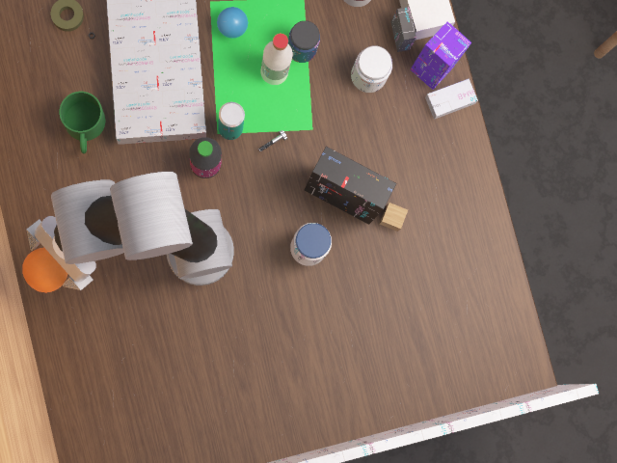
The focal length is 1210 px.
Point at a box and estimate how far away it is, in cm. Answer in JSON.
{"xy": [349, 186], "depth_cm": 238.2}
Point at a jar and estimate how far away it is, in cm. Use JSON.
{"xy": [310, 244], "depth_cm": 244.9}
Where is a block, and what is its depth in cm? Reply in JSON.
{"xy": [393, 217], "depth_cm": 255.9}
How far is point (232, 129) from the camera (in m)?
2.492
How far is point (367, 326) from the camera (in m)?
2.567
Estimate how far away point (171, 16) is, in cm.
256.3
